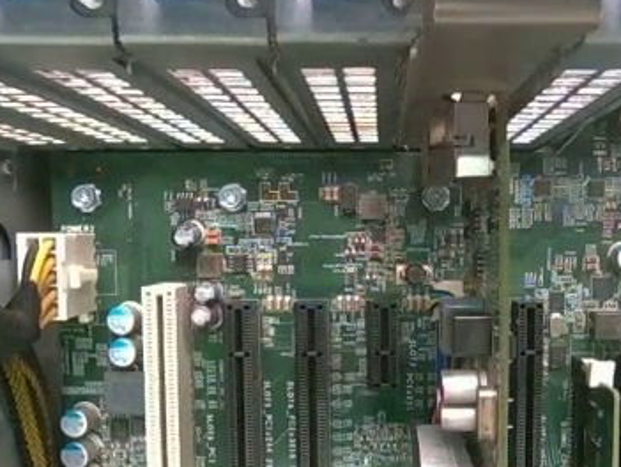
Question: how far apart the surface at (352, 460) and the mobo seen at (283, 234)
A rough figure will do.
Answer: 7 centimeters

Question: farther from camera: the surface at (614, 55) or the mobo seen at (283, 234)?
Answer: The mobo seen at (283, 234)

Question: If you stretched a string from the surface at (579, 322) straight to the surface at (614, 55), how long would it be? A rough figure will do.
Answer: 12 centimeters

Question: What's the camera depth reading for the surface at (570, 167)? A rough figure will do.
Answer: 20 centimeters

